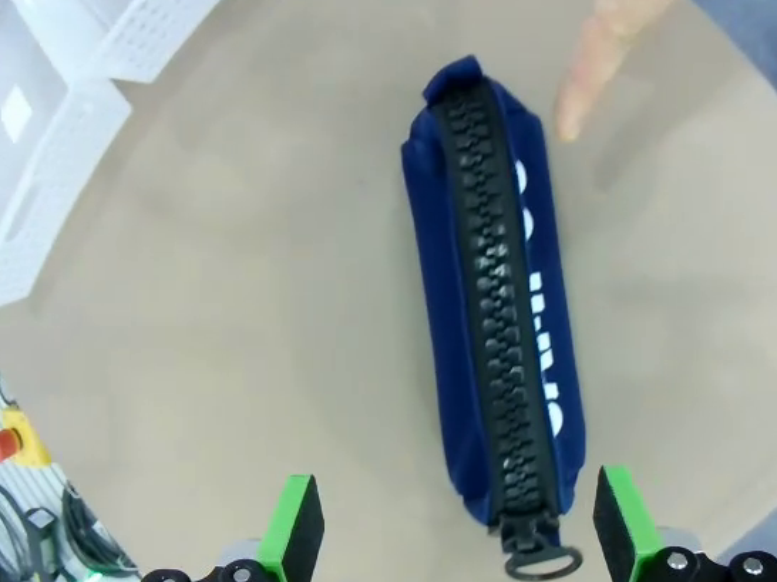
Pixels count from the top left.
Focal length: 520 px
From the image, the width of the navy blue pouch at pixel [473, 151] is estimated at 7.4 centimeters.
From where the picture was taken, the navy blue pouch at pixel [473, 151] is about 18.9 centimeters away.
